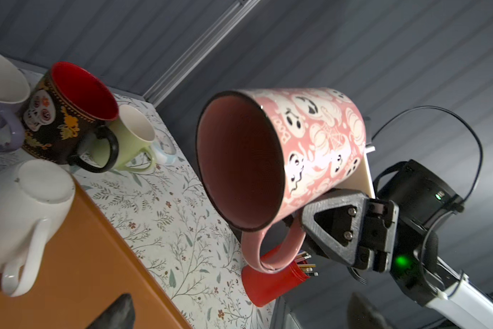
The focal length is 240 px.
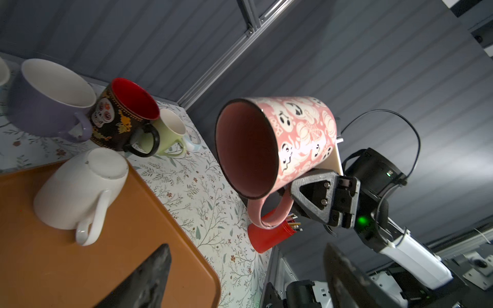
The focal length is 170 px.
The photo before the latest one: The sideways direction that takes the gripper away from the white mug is right.
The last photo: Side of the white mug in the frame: left.
